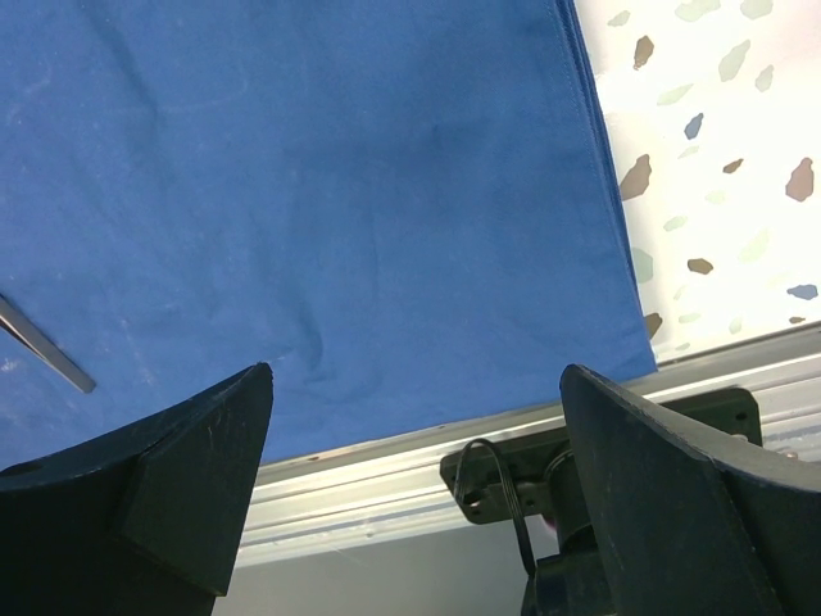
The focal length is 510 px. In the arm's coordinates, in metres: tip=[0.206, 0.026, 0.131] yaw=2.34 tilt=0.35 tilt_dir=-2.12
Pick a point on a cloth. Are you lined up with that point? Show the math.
Cloth: pixel (357, 195)
Spot straight below the gripper: (439, 230)
Gap right in the image ≈ -0.041 m
Gap up in the image ≈ 0.017 m
Image right, in the arm's axes = (cos(yaw), sin(yaw)) = (cos(2.34), sin(2.34)) = (-0.696, 0.718)
Image up, in the arm's axes = (-sin(yaw), cos(yaw)) = (-0.718, -0.696)
Move = gap right × image right + gap up × image up = -0.041 × (-0.696, 0.718) + 0.017 × (-0.718, -0.696) = (0.016, -0.041) m
Goal = tip + move = (0.206, 0.026) + (0.016, -0.041) = (0.222, -0.015) m
Length of the move = √(0.016² + (-0.041)²) = 0.044 m
Lined up (within 0.02 m)? 0.044 ≥ 0.02, so no
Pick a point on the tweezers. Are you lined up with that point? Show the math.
Tweezers: pixel (16, 324)
Spot straight below the gripper: (439, 230)
Gap right in the image ≈ -0.251 m
Gap up in the image ≈ -0.064 m
Image right, in the arm's axes = (cos(yaw), sin(yaw)) = (cos(2.34), sin(2.34)) = (-0.696, 0.718)
Image up, in the arm's axes = (-sin(yaw), cos(yaw)) = (-0.718, -0.696)
Move = gap right × image right + gap up × image up = -0.251 × (-0.696, 0.718) + (-0.064) × (-0.718, -0.696) = (0.221, -0.136) m
Goal = tip + move = (0.206, 0.026) + (0.221, -0.136) = (0.427, -0.110) m
Length of the move = √(0.221² + (-0.136)²) = 0.259 m
Lined up (within 0.02 m)? 0.259 ≥ 0.02, so no
